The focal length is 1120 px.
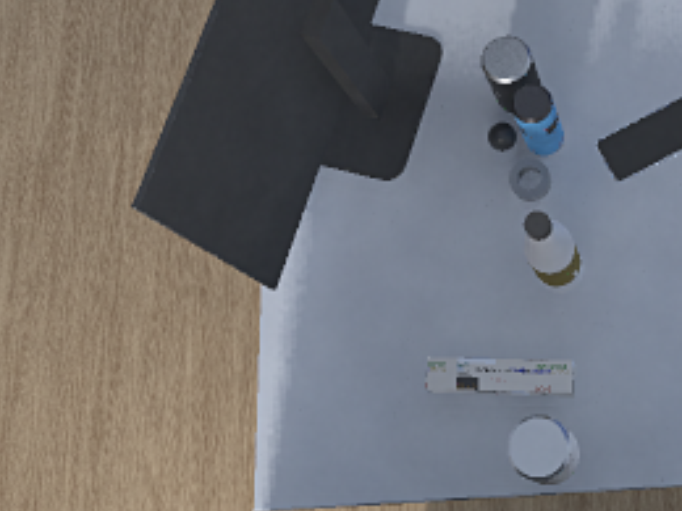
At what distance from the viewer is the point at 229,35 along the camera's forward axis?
1175 mm

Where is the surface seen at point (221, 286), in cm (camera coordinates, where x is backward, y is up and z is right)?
(-256.0, -6.5, -25.7)

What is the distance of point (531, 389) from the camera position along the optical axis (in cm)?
137.9

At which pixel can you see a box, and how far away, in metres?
[499,376], 1.395 metres

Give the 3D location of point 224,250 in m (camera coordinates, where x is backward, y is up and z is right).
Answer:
(-1.296, 0.008, -0.128)

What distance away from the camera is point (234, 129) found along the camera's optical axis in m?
1.241

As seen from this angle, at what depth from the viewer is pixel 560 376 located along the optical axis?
4.502 feet

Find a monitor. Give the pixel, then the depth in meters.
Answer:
(297, 32), 1.315 meters

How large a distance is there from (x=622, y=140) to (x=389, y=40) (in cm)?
36.9

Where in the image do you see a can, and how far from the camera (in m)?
(539, 119), 1.361 m

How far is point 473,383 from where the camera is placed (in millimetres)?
1403

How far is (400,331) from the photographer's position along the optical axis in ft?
4.882

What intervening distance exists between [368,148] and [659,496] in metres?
1.055

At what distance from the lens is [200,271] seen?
2585 mm

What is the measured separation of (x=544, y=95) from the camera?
1.365m
